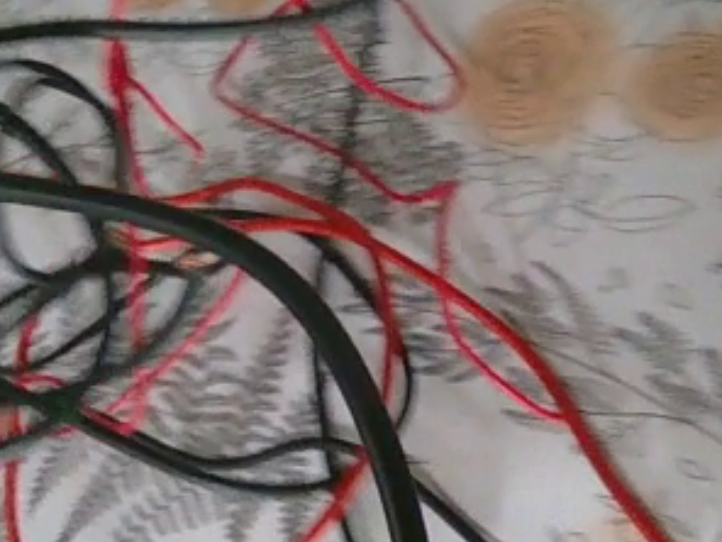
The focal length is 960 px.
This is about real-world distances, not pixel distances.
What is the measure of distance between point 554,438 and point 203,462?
0.101 metres

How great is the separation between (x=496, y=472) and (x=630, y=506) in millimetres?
32

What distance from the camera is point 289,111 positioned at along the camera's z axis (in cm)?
27.4

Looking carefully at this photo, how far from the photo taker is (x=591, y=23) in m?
0.228

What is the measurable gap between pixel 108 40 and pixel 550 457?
207mm

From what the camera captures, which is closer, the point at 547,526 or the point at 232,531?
the point at 547,526

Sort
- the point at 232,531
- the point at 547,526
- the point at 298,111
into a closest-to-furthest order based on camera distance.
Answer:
the point at 547,526, the point at 232,531, the point at 298,111

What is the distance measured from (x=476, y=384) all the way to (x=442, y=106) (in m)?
0.073

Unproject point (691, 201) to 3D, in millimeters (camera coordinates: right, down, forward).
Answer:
(72, -15, 205)

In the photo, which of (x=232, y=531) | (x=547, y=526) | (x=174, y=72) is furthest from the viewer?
(x=174, y=72)

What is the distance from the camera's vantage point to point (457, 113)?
0.798 feet

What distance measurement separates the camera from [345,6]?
10.60 inches

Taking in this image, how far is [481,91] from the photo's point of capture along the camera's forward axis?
0.789ft

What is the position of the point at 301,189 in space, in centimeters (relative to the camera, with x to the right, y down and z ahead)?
(-1.6, -2.2, 26.5)

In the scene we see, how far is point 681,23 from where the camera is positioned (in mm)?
216

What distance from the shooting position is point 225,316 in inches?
10.59

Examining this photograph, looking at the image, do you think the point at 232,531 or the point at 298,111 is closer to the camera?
the point at 232,531

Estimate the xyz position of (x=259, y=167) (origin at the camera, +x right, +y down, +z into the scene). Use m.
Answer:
(-0.029, -0.029, 0.275)

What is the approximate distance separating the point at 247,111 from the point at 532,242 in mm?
102

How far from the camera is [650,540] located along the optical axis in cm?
19.4

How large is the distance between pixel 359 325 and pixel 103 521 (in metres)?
0.099

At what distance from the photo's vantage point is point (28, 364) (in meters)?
0.306
